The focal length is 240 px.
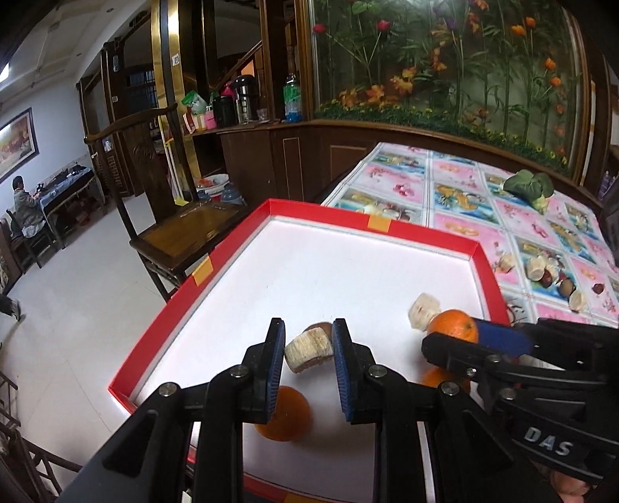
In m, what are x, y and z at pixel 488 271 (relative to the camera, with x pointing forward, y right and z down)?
(0.193, 0.179, 0.018)

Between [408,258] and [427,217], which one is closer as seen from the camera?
[408,258]

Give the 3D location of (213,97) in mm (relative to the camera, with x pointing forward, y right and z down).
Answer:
(1570, -780, -1267)

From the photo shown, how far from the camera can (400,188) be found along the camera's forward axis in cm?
40.2

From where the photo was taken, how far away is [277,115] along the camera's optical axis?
1368mm

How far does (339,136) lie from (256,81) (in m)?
0.81

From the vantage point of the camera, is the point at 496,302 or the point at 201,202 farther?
the point at 201,202

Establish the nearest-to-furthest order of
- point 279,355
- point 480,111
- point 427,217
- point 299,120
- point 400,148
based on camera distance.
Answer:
1. point 279,355
2. point 427,217
3. point 400,148
4. point 480,111
5. point 299,120

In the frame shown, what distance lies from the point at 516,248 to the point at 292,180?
4.644 ft

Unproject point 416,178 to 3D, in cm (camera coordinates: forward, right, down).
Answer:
(44.4, 21.8, -15.0)

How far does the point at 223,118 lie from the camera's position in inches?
53.87

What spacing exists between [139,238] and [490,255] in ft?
3.63

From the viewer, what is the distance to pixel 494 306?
166mm

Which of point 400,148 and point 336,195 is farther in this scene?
point 400,148

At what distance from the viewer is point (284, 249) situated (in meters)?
0.25

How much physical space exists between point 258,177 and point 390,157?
115.4 centimetres

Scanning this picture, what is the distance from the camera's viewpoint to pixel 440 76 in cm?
90.6

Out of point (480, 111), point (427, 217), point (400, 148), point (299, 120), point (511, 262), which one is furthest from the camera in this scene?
point (299, 120)

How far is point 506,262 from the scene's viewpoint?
222mm

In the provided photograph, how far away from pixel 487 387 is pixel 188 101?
2.00 metres

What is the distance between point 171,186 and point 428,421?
2.13 metres

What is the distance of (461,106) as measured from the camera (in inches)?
37.98

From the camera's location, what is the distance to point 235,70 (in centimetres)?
146.6
